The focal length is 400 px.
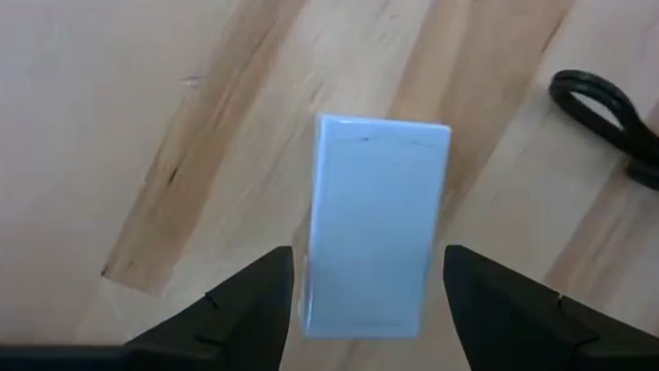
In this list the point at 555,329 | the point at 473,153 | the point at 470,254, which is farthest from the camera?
the point at 473,153

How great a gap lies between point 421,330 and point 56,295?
109 millimetres

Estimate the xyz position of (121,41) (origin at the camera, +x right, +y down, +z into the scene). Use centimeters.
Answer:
(-5.0, -3.5, 9.7)

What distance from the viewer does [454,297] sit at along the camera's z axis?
0.097m

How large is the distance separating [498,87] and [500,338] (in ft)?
0.241

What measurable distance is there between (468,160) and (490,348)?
0.192ft

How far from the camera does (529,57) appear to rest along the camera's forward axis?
0.384ft

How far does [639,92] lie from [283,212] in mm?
119

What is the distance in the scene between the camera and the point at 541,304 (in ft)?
0.229

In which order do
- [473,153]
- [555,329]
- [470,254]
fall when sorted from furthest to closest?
[473,153] > [470,254] > [555,329]

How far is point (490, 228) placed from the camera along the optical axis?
12.8 centimetres

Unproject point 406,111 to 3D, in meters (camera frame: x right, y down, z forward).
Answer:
(0.022, -0.021, 0.114)

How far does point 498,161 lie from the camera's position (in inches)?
4.85

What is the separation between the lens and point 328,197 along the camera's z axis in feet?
0.329

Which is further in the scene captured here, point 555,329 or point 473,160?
point 473,160

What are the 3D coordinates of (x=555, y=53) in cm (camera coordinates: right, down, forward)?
(6.7, -3.9, 11.8)

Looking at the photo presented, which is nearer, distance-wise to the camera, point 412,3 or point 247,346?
point 247,346

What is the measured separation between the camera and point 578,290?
0.461ft

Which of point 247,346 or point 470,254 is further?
point 470,254

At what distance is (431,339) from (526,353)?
0.071 metres

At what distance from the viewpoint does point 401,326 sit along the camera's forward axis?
0.113 m

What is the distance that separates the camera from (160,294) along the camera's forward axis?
0.114 m

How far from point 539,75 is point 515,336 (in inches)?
3.24
